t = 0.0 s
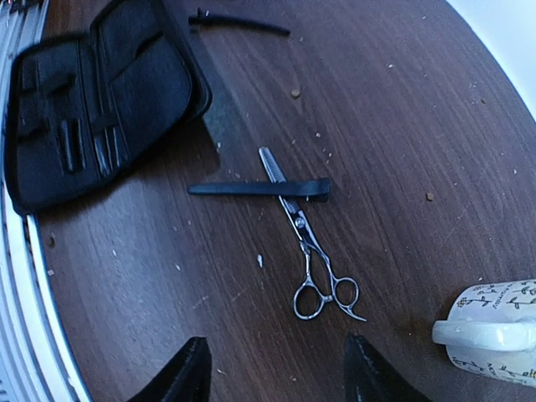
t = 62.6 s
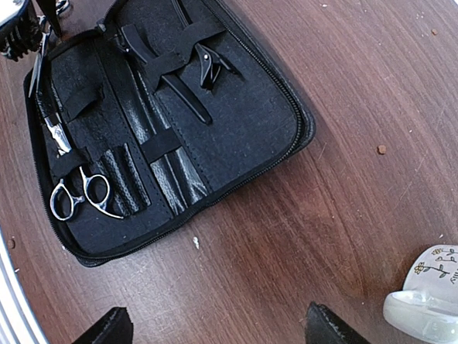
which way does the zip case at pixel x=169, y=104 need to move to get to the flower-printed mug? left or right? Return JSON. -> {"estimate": "right"}
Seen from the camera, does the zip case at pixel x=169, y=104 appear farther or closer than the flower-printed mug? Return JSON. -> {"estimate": "farther"}
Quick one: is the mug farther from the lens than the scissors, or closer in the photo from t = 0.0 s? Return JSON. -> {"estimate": "closer"}
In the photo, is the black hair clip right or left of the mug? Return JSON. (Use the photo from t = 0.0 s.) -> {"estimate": "left"}
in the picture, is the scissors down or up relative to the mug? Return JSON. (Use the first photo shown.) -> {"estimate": "up"}
